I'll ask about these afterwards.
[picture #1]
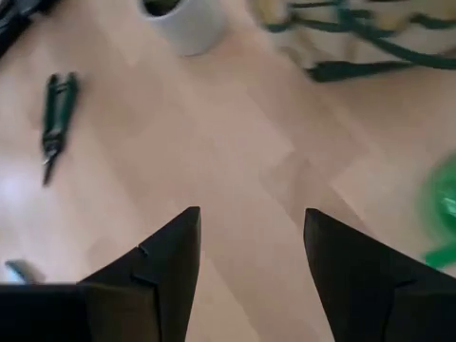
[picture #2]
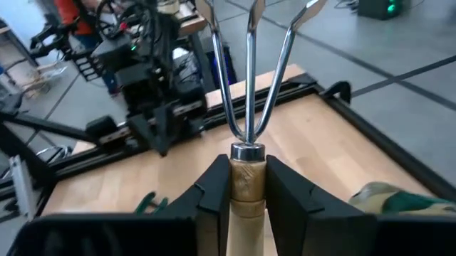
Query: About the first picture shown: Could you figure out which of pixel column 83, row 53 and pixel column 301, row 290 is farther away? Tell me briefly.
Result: Farther: pixel column 83, row 53
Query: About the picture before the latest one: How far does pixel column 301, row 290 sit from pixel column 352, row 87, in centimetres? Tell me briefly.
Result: ~19.7 centimeters
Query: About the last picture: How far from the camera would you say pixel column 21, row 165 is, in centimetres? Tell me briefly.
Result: About 52.0 centimeters from the camera.
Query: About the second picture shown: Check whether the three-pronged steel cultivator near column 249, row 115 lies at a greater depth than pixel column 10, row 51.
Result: no
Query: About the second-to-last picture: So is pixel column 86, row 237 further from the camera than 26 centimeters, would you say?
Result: yes
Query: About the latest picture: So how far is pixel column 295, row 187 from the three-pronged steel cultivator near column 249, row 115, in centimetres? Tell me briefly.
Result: Around 4.0 centimeters, point to point.
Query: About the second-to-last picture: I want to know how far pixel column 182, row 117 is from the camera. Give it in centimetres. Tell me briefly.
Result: Looks like 36.4 centimeters.
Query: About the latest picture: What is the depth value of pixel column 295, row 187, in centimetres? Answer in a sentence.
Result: That's 7.3 centimeters.
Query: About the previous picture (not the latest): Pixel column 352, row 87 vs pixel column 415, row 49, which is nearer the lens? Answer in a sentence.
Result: Pixel column 415, row 49 is closest.
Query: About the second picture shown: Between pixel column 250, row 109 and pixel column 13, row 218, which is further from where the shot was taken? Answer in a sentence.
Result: It's pixel column 13, row 218.
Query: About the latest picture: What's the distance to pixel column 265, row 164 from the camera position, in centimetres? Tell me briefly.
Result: 9.7 centimeters.
